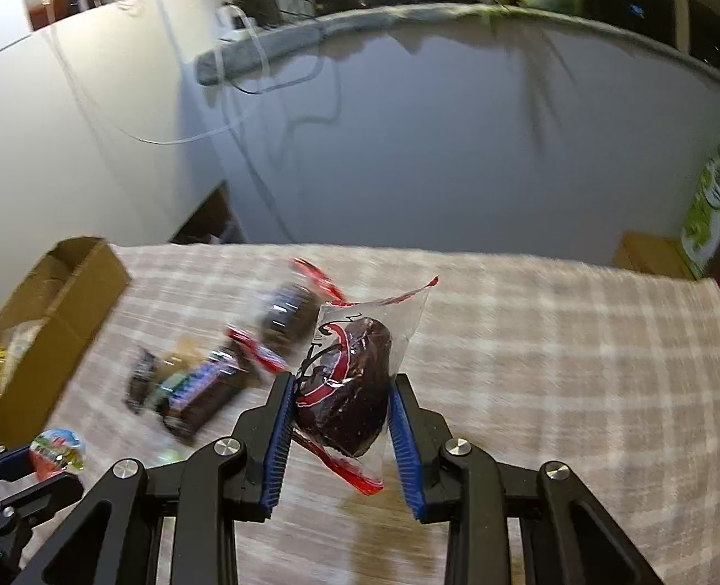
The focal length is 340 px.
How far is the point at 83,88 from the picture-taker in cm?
34.8

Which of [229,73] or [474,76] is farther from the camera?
[229,73]

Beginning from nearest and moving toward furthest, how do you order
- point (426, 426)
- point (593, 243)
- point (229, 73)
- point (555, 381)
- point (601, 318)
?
point (426, 426), point (555, 381), point (601, 318), point (229, 73), point (593, 243)

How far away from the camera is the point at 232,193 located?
812 mm

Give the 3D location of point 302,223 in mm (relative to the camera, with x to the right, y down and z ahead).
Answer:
(-142, -174, 835)

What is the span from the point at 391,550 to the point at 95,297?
0.348 m

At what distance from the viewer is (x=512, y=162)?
578 millimetres

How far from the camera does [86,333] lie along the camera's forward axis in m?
0.265

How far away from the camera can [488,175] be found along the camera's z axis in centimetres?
61.5

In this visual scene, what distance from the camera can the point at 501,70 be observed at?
456 millimetres

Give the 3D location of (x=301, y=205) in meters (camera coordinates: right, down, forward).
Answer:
(-0.138, -0.211, 0.791)

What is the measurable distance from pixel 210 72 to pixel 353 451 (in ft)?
2.442

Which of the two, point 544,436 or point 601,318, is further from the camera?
point 601,318

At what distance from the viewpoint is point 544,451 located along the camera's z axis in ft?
0.511

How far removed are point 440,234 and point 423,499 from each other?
0.729m

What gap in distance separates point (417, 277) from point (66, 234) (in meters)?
0.534

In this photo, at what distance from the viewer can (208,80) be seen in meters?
0.563

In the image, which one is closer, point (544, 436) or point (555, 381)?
point (544, 436)

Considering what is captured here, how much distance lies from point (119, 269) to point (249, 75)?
487 millimetres

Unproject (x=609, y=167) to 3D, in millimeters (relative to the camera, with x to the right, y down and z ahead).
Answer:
(499, -247, 506)

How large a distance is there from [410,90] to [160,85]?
50.1cm

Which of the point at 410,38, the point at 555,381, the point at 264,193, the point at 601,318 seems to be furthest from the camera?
the point at 264,193

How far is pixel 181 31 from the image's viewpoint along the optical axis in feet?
1.660
